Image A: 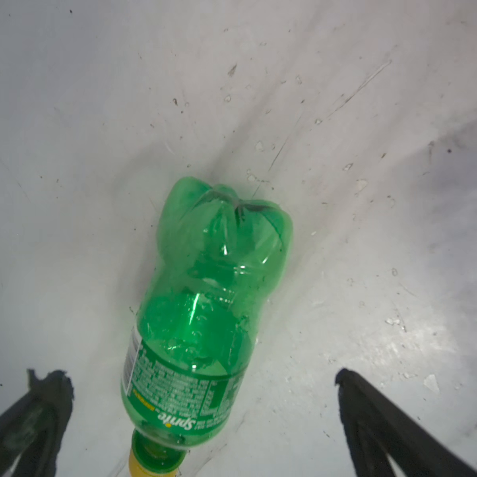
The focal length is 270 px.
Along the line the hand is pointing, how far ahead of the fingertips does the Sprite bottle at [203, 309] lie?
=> 0.028 m.
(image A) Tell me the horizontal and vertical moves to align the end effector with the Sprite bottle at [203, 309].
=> Left 0.002 m, then up 0.008 m.
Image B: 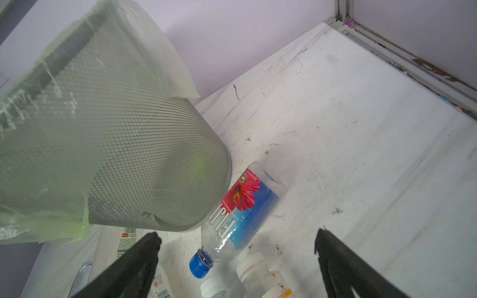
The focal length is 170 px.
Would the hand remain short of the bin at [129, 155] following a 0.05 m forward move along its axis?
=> Yes.
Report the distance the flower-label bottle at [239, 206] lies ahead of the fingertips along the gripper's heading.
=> 0.112 m.
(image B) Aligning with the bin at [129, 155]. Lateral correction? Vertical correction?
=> Left 0.111 m, then up 0.003 m.
